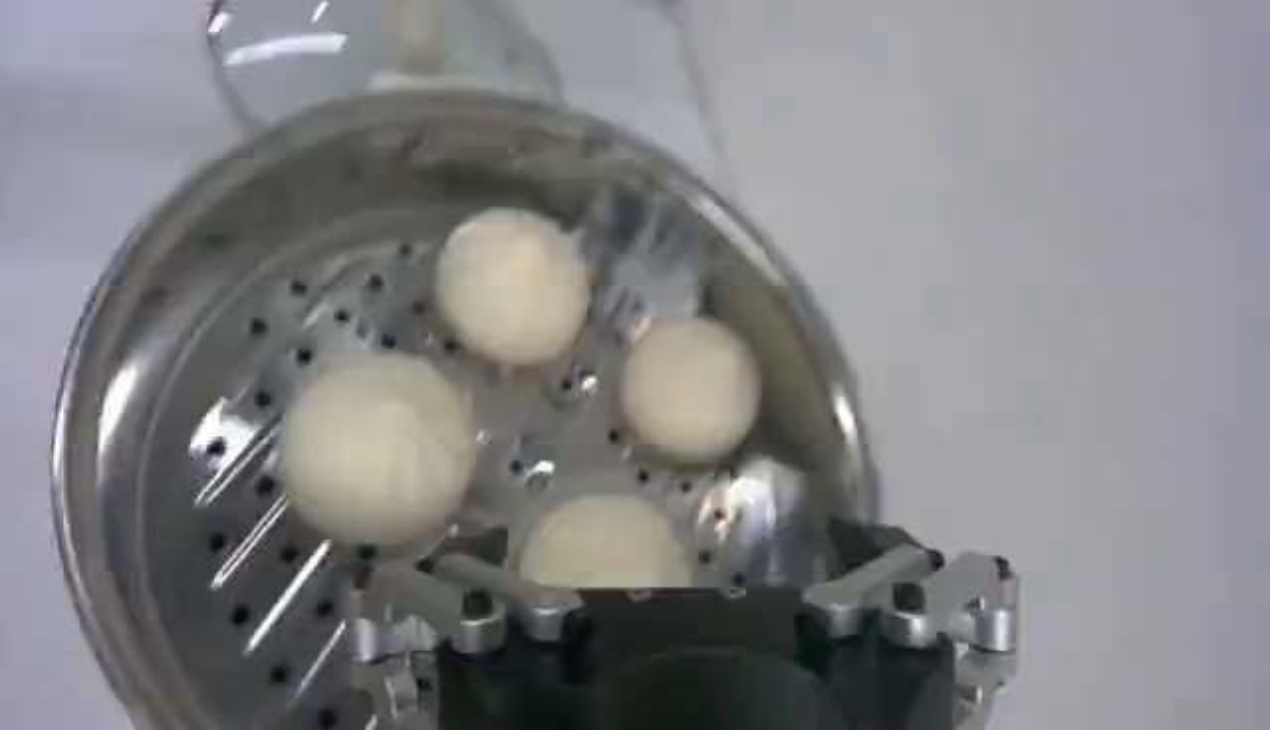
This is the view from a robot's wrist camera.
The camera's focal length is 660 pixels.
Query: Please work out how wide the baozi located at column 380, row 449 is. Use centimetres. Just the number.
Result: 7.1
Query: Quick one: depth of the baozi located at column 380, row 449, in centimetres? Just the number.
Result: 24.0
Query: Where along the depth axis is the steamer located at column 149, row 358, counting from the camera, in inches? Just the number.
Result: 9.3
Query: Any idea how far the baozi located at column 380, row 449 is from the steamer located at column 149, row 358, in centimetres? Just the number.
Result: 9.0
